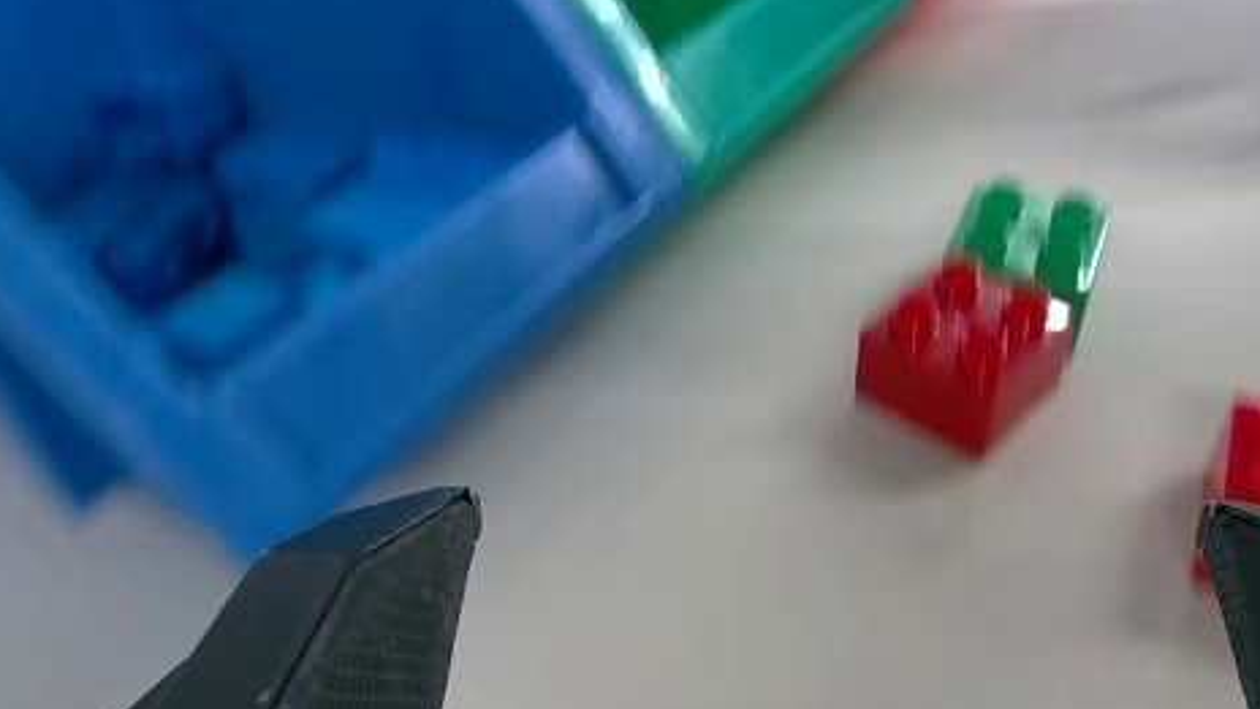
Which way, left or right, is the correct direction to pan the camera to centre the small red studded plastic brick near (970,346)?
Right
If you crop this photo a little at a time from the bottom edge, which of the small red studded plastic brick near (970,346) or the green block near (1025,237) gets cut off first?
The small red studded plastic brick
